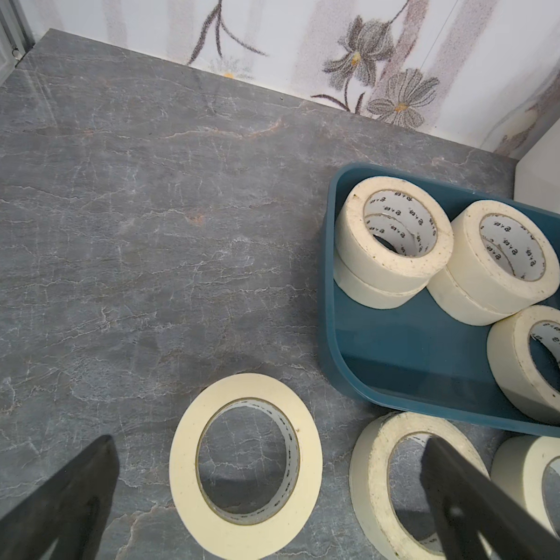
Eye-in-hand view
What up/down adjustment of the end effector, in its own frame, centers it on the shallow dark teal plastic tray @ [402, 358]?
The up/down move of the end effector in its own frame that lines it up with the shallow dark teal plastic tray @ [402, 358] is 13.5 cm down.

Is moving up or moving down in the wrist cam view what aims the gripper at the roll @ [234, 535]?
It has to go down to point at the roll @ [234, 535].

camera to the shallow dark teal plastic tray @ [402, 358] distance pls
It's about 33.4 cm away.

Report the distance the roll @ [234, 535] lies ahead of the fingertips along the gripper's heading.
Approximately 5.3 cm.

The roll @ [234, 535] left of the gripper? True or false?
True.

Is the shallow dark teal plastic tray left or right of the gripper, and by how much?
14.6 cm right, approximately.

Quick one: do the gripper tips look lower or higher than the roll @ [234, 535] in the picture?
In the picture, the gripper tips appear higher than the roll @ [234, 535].

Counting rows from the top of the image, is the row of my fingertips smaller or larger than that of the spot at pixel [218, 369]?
The row number is larger for the fingertips.

